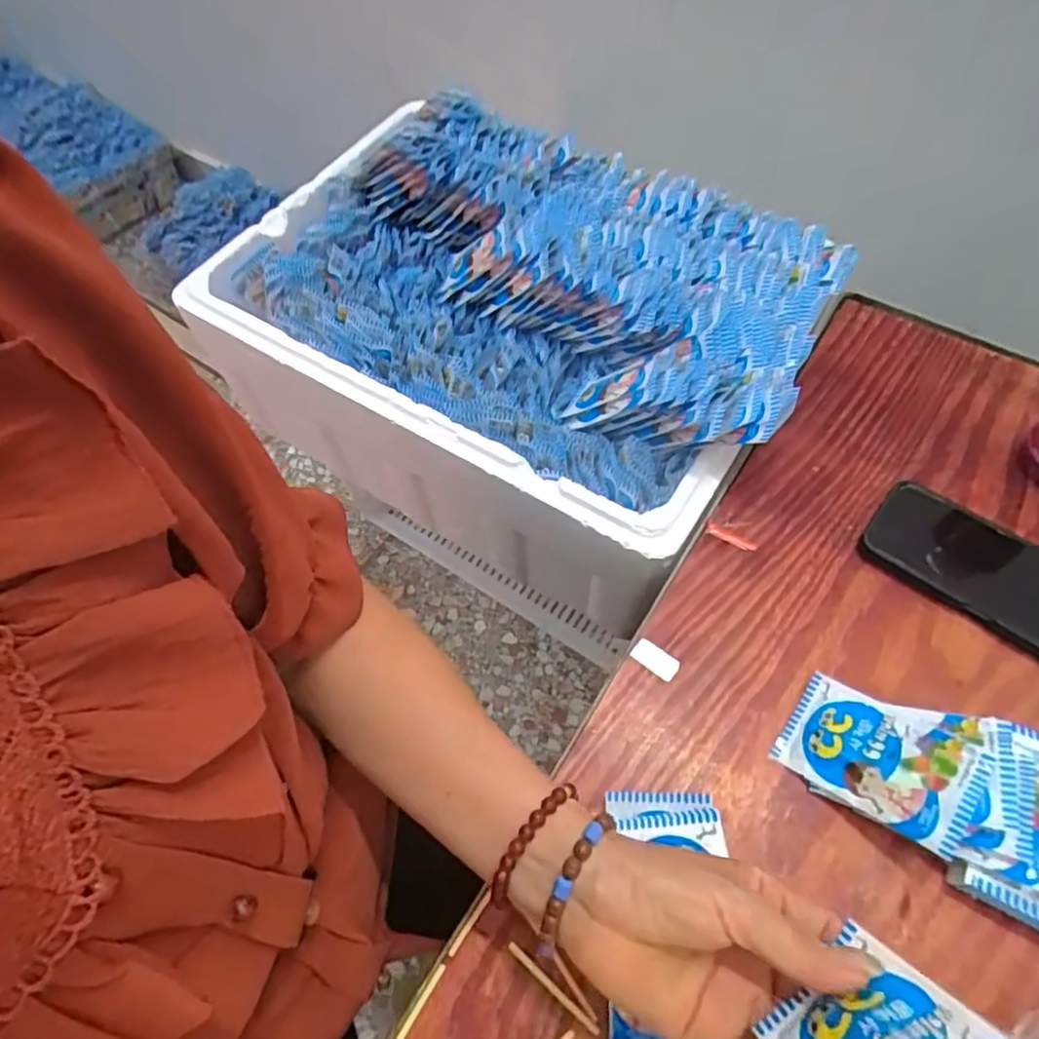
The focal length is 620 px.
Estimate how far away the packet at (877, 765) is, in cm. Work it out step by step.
Opposite edges: (786, 722), (970, 817)
True span ≈ 12.7 cm
Span in the image = √((970 − 786)² + (817 − 722)²) = 207 px
Depth = focal length × true span ÷ span in the image = 620 × 12.7 ÷ 207 = 38.0 cm
